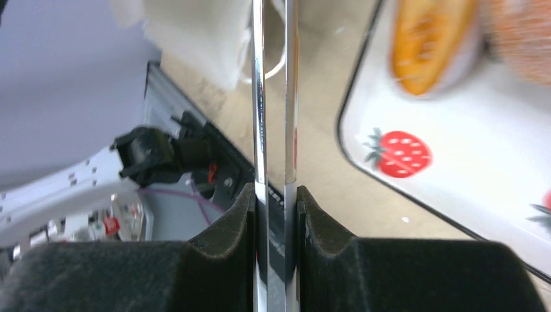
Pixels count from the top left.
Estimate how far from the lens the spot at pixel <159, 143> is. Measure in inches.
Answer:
16.7in
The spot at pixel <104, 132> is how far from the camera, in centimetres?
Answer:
67.7cm
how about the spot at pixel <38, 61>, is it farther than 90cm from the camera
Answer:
no
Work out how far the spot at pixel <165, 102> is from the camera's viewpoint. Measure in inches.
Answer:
24.5in
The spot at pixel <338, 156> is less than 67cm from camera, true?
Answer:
yes
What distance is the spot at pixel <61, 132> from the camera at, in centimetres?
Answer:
61.1cm
